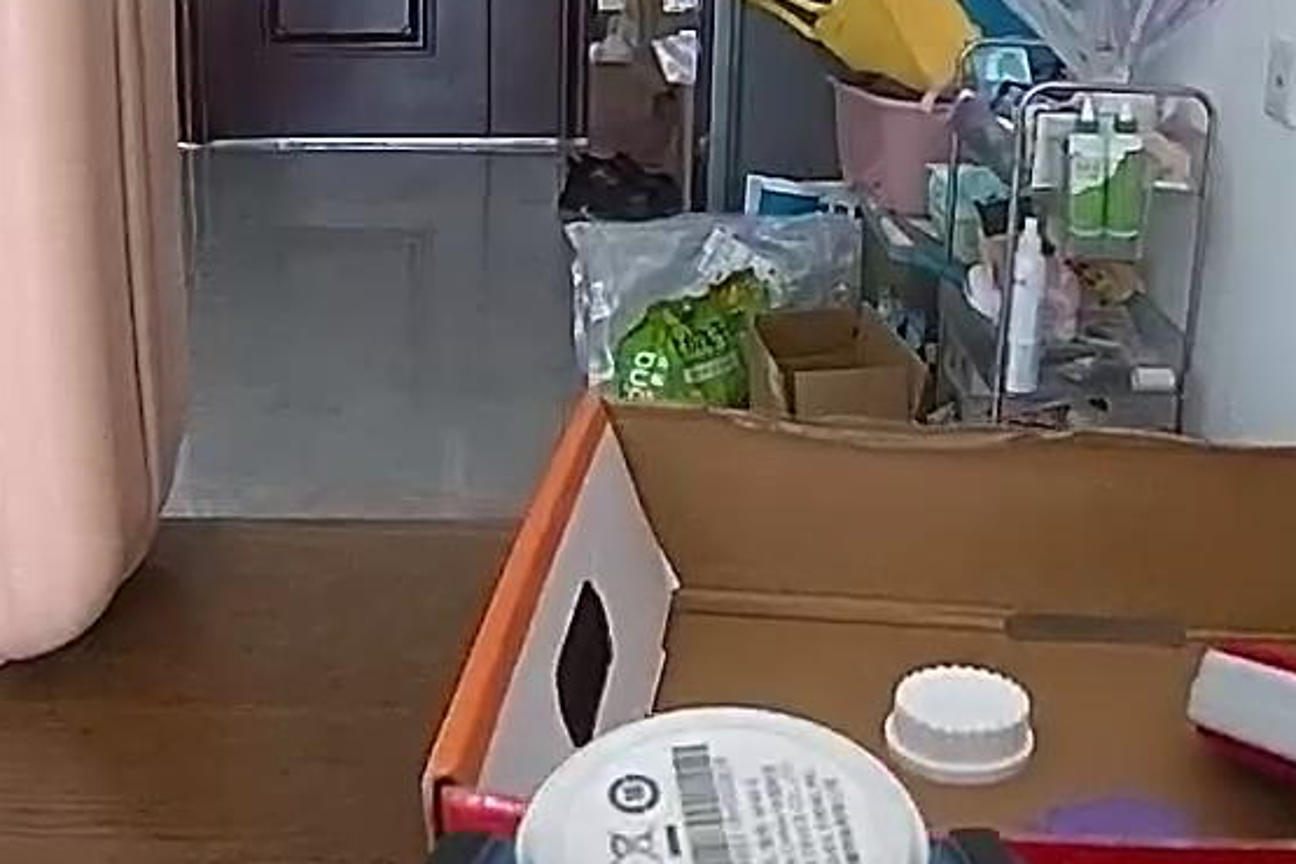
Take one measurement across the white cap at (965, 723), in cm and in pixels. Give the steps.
Actual size ≈ 3.9 cm
Endpoints: (888, 723), (1033, 723)
Size in the image = 1033 − 888 = 145 px
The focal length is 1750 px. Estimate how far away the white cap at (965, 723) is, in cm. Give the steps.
Depth = focal length × actual size ÷ size in the image = 1750 × 3.9 ÷ 145 = 47.1 cm
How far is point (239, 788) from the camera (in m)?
0.446
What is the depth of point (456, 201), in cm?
418.0
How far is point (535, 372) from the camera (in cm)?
306.5
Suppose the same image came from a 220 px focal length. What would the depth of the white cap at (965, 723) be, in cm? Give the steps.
Depth = focal length × actual size ÷ size in the image = 220 × 3.9 ÷ 145 = 5.9 cm
